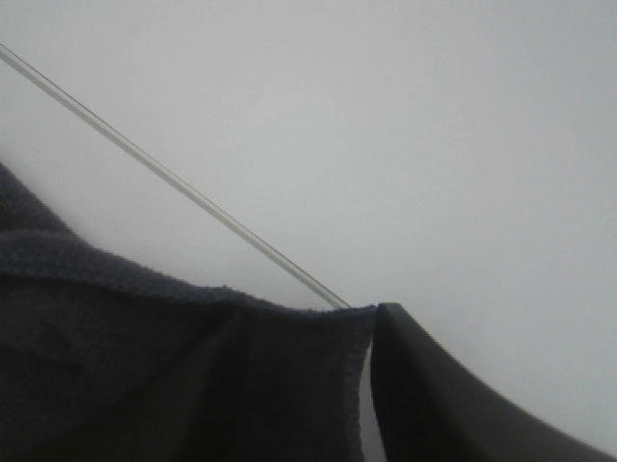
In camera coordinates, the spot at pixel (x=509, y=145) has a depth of 25.0 cm.
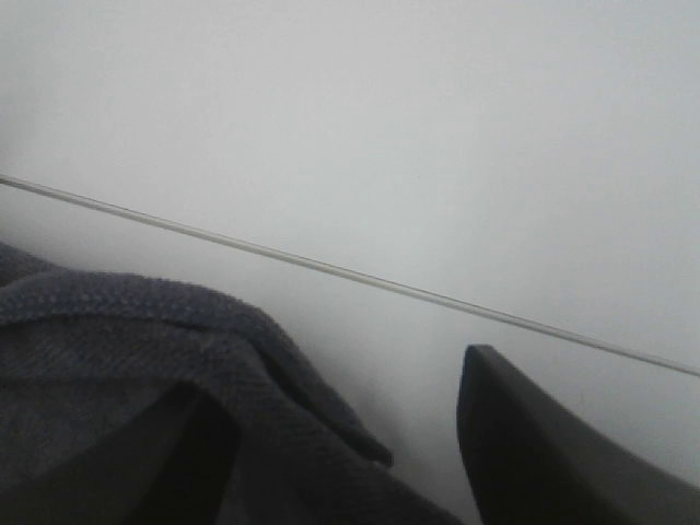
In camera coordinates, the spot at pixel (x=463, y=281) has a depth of 20.6 cm.
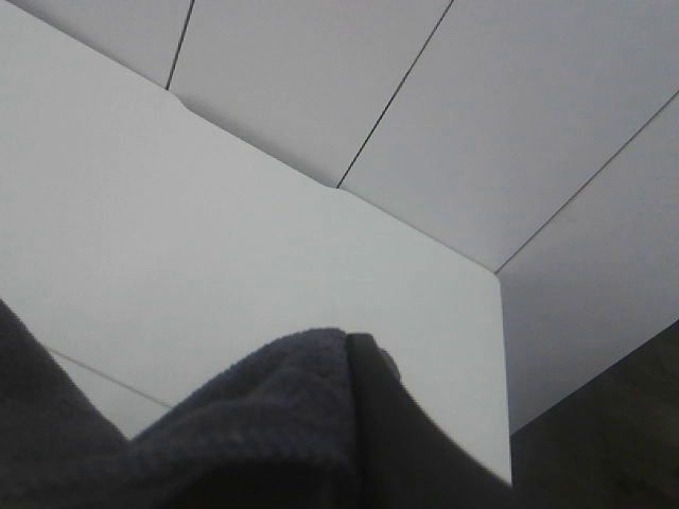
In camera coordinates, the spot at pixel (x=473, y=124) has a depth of 76.7 cm.
